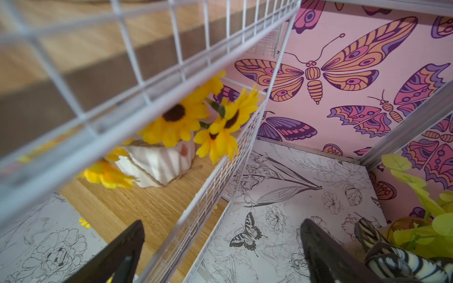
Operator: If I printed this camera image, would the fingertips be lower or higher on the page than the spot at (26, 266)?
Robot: higher
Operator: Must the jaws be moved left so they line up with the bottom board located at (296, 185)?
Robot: no
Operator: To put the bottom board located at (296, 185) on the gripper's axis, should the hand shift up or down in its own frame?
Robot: down
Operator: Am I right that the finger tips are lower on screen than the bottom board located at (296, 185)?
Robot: yes
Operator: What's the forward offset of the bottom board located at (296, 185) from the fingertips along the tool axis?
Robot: 30.8 centimeters
